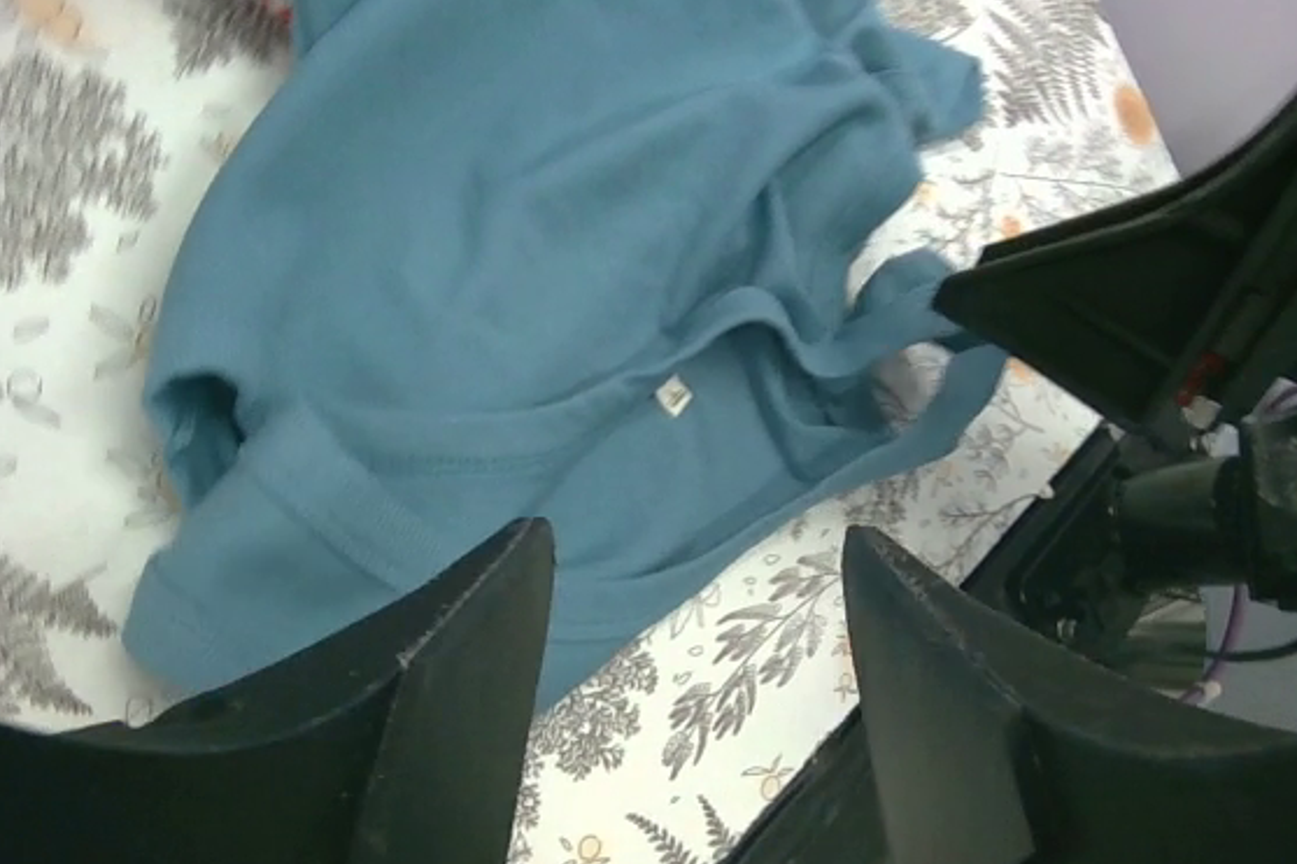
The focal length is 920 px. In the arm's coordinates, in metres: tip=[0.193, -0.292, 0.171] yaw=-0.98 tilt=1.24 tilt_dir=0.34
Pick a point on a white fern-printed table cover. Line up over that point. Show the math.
White fern-printed table cover: pixel (129, 64)
Where the gripper would land: (402, 608)
Offset right in the image ≈ -0.092 m
Offset up in the image ≈ 0.143 m
Image right, in the arm's axes = (cos(yaw), sin(yaw)) = (cos(-0.98), sin(-0.98)) = (0.557, -0.830)
Image up, in the arm's axes = (-sin(yaw), cos(yaw)) = (0.830, 0.557)
Move = offset right × image right + offset up × image up = -0.092 × (0.557, -0.830) + 0.143 × (0.830, 0.557) = (0.067, 0.156) m
Target = tip + move = (0.193, -0.292) + (0.067, 0.156) = (0.260, -0.136) m
Distance to move = √(0.067² + 0.156²) = 0.170 m
Already lined up (within 0.02 m)? 0.170 ≥ 0.02, so no
